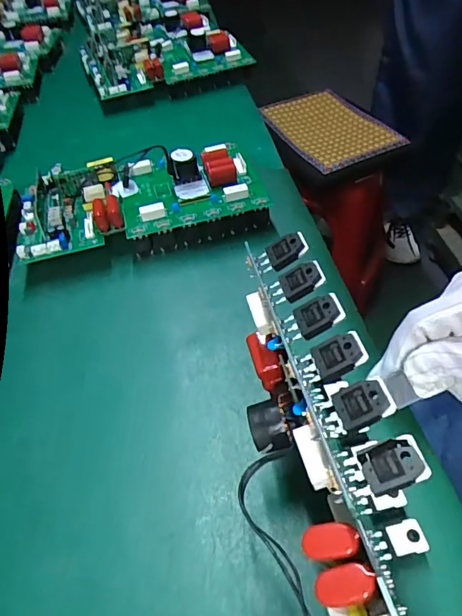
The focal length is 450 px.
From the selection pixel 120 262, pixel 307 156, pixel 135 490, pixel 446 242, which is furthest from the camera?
pixel 446 242

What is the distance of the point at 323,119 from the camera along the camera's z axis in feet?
3.421

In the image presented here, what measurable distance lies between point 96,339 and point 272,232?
0.191 m

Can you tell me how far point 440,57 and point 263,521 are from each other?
46.01 inches

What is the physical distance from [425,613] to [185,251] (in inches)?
12.43

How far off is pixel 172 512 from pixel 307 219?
0.958ft

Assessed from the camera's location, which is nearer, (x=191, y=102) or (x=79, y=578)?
(x=79, y=578)

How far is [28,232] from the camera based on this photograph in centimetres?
40.9

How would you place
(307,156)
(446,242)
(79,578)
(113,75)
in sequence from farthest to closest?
(446,242)
(307,156)
(113,75)
(79,578)

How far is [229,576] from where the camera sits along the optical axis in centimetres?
24.2

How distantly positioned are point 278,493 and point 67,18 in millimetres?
991

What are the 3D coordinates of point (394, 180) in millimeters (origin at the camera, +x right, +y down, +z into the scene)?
(379, -295, 1044)

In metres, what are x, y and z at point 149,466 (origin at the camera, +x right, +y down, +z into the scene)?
(-0.051, 0.099, 0.281)

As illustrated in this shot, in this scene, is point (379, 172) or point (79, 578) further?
point (379, 172)

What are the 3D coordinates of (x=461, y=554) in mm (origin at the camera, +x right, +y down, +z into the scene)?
(123, 131, 239)

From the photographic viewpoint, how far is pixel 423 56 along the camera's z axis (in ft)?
3.407

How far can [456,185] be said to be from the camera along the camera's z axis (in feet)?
4.003

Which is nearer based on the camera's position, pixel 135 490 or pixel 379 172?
pixel 135 490

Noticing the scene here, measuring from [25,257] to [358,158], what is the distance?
72.6 cm

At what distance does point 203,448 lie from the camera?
0.289 meters

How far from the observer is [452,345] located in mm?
260

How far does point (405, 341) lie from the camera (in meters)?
0.267

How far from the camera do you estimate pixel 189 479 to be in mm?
276
